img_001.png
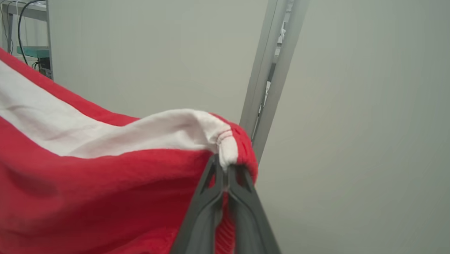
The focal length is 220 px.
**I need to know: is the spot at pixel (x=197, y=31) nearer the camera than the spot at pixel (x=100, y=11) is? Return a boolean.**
true

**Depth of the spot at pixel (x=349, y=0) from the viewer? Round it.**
38 centimetres

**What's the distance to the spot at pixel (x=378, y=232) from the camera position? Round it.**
40 centimetres

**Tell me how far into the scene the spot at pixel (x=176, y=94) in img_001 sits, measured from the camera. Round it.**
62 centimetres

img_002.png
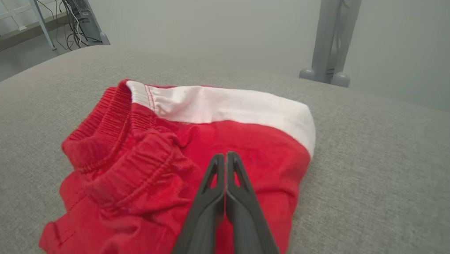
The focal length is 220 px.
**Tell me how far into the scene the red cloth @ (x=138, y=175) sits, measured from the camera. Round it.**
10 centimetres

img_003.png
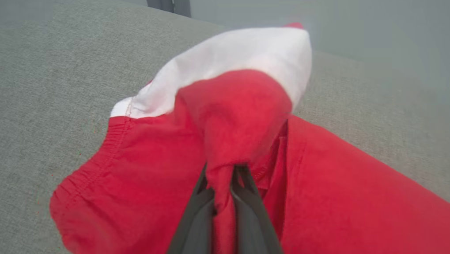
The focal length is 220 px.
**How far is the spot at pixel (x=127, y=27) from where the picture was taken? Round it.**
28 centimetres

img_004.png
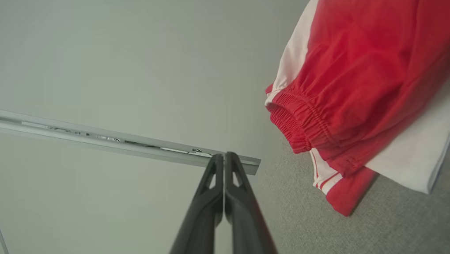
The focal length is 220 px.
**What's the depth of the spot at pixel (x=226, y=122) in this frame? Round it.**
73 centimetres

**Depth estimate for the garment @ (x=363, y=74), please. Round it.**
16 centimetres

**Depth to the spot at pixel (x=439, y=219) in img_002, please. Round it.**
12 centimetres

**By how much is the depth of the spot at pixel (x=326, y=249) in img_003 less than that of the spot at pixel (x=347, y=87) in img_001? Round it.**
27 centimetres

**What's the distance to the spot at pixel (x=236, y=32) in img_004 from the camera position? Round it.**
63 centimetres

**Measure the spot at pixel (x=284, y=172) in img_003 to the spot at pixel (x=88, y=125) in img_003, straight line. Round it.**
18 centimetres

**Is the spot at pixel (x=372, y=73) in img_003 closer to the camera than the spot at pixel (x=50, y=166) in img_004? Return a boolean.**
true

